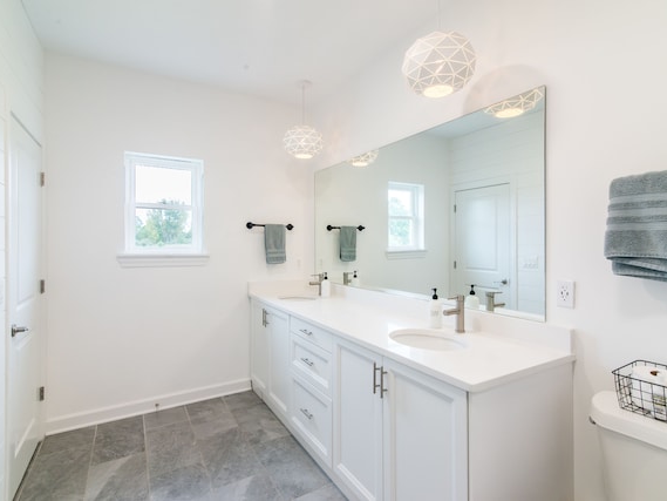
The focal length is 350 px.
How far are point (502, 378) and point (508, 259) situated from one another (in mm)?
708

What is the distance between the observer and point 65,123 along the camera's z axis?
2.56 metres

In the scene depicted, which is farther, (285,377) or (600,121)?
(285,377)

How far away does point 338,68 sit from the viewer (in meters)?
2.74

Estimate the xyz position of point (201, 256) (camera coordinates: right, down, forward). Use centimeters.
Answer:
(-112, 5, 300)

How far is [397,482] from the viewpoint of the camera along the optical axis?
1475 mm

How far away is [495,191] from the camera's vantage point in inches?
70.2

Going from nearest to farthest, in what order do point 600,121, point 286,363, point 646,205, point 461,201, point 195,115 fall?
point 646,205 → point 600,121 → point 461,201 → point 286,363 → point 195,115

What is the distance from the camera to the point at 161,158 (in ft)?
9.60

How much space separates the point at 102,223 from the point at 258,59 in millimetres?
1691

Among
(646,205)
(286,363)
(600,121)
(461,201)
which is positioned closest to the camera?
(646,205)

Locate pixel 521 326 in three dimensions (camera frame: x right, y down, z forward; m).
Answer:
(0.88, 0.36, 1.63)

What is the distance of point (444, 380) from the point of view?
4.04 feet

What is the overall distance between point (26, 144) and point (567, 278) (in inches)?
117

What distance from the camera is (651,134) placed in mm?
1241

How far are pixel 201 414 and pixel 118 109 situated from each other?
96.2 inches

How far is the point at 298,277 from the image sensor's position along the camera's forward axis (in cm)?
345

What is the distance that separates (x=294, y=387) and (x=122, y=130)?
7.63 ft

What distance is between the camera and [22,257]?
2.06 metres

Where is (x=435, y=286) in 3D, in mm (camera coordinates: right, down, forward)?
(624, 222, 2125)

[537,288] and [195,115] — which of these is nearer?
[537,288]

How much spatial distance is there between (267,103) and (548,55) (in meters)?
2.42

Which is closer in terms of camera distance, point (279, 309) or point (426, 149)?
point (426, 149)
